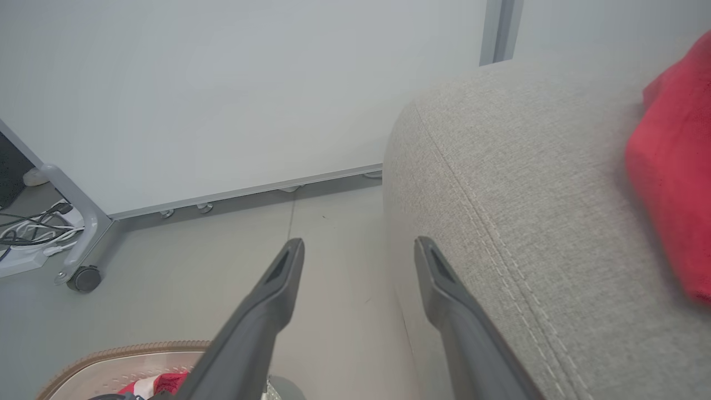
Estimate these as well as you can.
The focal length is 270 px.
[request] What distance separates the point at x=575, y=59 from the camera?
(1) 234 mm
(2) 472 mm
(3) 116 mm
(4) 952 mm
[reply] 1
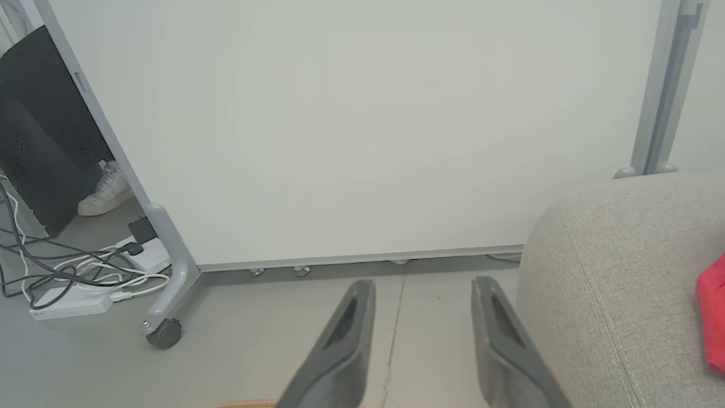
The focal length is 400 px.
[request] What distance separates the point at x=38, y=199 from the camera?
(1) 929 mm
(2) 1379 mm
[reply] 2
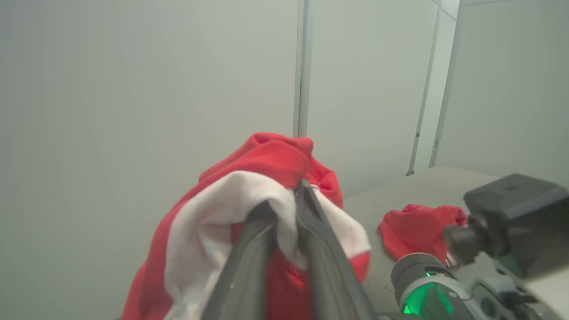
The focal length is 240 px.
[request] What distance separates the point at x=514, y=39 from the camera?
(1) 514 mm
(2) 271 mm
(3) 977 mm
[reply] 3
